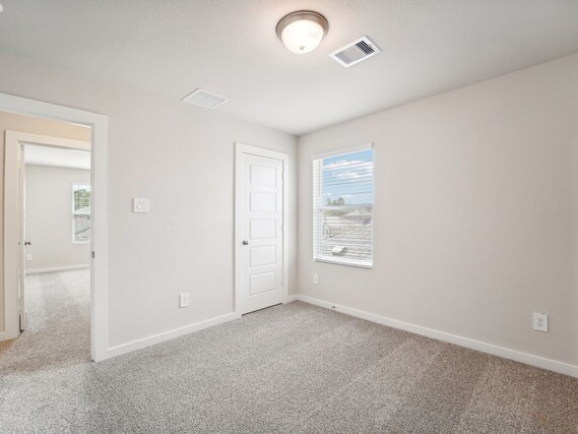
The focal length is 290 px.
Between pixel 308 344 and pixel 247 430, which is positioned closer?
pixel 247 430

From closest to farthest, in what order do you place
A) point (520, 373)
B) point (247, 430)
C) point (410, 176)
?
point (247, 430)
point (520, 373)
point (410, 176)

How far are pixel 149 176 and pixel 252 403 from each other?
2.11 meters

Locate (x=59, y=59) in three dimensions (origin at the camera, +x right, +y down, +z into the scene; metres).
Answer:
(-1.72, -1.18, 2.09)

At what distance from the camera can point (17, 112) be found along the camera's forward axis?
2.07m

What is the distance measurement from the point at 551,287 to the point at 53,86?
165 inches

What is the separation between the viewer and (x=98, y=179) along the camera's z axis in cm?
238

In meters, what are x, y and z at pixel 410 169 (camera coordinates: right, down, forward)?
(1.26, -0.50, 3.09)

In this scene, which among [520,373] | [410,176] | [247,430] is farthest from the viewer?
[410,176]

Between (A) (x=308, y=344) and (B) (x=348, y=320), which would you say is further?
(B) (x=348, y=320)

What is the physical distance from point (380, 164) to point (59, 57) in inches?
120

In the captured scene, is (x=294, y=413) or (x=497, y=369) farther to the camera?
(x=497, y=369)

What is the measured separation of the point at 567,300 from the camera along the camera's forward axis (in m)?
2.28

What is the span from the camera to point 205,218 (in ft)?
10.4

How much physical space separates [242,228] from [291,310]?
48.8 inches

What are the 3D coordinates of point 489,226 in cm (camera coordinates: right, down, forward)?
(174, 8, 262)

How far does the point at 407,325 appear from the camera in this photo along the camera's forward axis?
123 inches

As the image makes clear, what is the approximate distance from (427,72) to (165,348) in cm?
331

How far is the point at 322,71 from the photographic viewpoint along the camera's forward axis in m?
2.38

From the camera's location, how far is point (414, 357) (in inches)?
99.7

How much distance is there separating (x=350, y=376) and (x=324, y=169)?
2.51 meters

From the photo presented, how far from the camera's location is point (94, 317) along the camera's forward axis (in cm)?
236

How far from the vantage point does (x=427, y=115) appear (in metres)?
2.96
